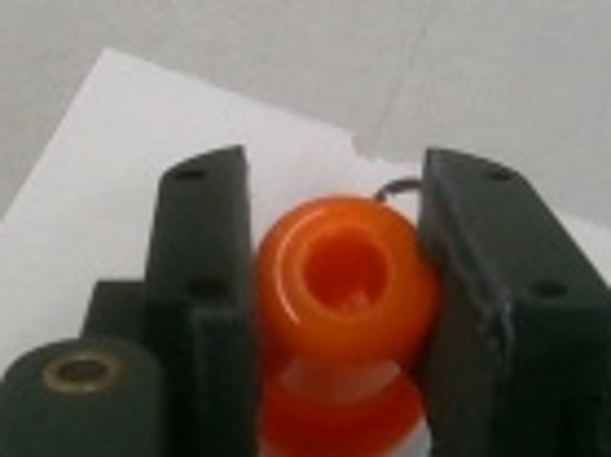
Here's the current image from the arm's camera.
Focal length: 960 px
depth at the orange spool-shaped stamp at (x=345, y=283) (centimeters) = 10.2
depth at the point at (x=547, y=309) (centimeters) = 7.7
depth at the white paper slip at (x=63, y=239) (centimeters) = 12.6
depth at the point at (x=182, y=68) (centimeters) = 13.9
